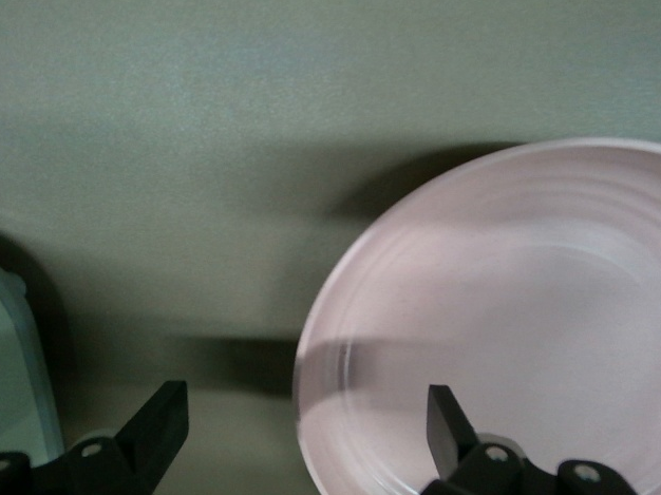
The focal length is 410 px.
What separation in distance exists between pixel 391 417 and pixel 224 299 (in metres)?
0.09

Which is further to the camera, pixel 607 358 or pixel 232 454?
pixel 232 454

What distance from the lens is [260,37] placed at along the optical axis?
0.485 ft

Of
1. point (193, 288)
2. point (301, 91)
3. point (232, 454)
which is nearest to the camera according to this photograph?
point (301, 91)

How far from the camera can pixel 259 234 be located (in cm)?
16.6

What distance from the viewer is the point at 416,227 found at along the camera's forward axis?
160mm

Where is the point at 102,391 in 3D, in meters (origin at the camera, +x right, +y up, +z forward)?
(-0.105, -0.067, 0.188)

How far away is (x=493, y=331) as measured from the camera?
6.73 inches

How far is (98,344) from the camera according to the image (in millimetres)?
183

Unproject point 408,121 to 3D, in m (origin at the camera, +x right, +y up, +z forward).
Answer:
(0.029, 0.047, 0.153)

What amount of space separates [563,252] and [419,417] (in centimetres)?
9.4

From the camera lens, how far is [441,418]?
0.13m

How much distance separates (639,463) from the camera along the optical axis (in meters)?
0.18

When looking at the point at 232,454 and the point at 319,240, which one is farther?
the point at 232,454

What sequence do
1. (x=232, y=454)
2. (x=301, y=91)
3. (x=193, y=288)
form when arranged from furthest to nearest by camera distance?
1. (x=232, y=454)
2. (x=193, y=288)
3. (x=301, y=91)

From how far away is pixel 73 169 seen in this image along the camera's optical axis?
0.534ft

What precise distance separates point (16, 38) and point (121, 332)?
0.12 meters

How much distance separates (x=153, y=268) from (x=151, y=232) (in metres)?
0.01

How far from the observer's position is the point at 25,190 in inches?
6.53

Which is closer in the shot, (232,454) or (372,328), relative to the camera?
(372,328)

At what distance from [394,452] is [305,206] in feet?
0.40

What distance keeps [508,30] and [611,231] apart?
0.282 ft

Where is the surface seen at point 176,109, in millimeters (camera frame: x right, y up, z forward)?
(-58, 52, 155)
